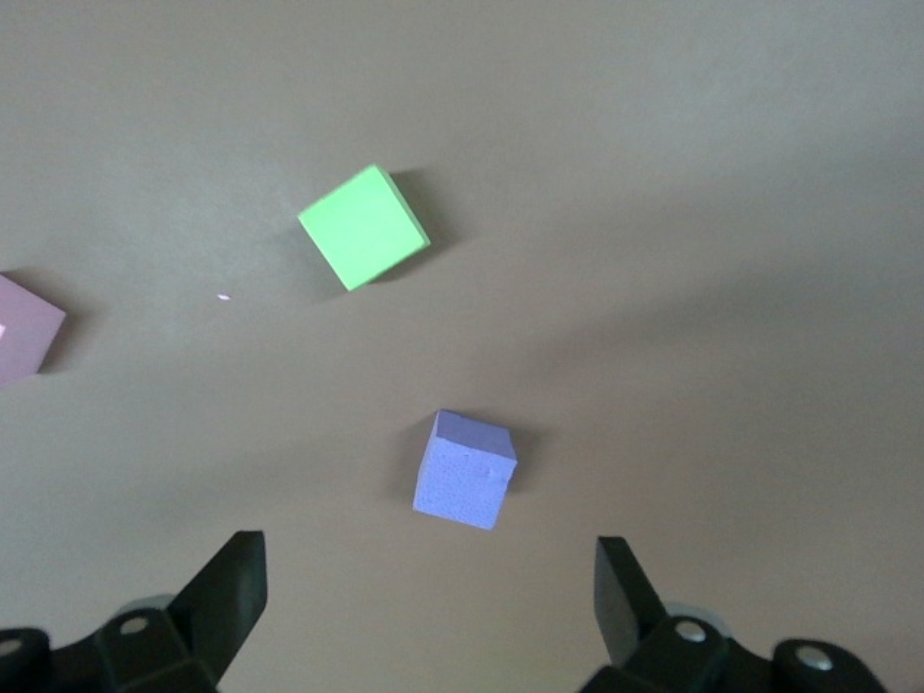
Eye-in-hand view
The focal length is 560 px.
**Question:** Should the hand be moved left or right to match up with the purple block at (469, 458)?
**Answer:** right

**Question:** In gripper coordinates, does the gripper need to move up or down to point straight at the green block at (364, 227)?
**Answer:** up

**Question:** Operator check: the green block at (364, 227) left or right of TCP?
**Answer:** left

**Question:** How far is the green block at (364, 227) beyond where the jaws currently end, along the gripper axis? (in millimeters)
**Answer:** 208

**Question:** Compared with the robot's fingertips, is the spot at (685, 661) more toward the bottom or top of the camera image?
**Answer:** bottom

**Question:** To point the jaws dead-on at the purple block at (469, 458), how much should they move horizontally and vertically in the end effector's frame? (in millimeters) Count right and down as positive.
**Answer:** (12, 33)

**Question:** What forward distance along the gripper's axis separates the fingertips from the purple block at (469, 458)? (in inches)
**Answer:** 9

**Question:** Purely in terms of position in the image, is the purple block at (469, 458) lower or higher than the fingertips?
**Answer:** higher

